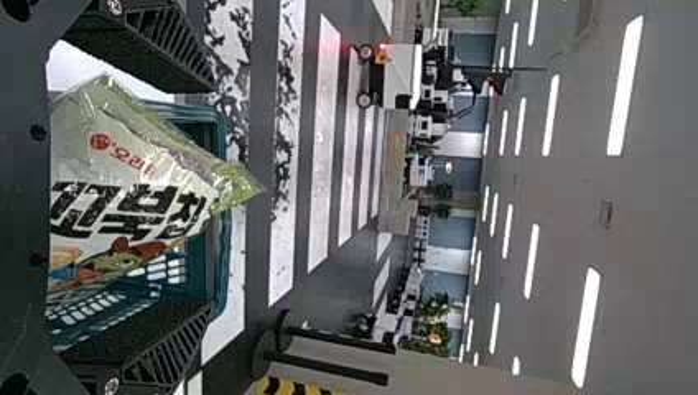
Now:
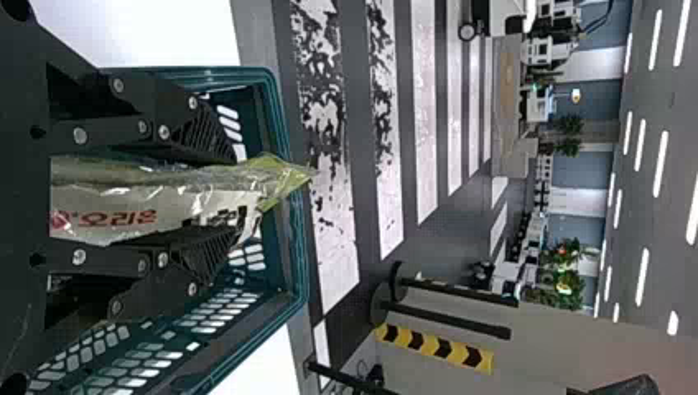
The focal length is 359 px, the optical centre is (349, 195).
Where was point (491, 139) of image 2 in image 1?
[379, 197]
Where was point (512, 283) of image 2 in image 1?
[391, 334]
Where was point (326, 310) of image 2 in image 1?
[206, 360]
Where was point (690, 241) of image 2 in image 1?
[527, 296]
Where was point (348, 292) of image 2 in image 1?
[231, 340]
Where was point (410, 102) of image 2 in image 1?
[310, 155]
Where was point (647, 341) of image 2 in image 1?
[496, 381]
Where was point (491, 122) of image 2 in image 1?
[380, 182]
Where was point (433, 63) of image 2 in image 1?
[333, 122]
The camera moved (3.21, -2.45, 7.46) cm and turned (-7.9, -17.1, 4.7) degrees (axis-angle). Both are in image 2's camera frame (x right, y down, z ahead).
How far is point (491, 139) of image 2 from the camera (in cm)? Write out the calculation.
Same point in image 1: (379, 197)
Lens distortion: small
Without the rotation = (379, 197) rotated by (7.9, 17.1, -4.7) degrees = (492, 138)
Shift in x = 492 − 491 = 1 px, too small to triangulate
Depth ≈ 583.8 cm
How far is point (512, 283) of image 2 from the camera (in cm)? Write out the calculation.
Same point in image 1: (391, 334)
Lens distortion: small
Without the rotation = (391, 334) rotated by (7.9, 17.1, -4.7) degrees = (513, 280)
Shift in y = 280 − 283 = -3 px, too small to triangulate
Depth ≈ 506.3 cm
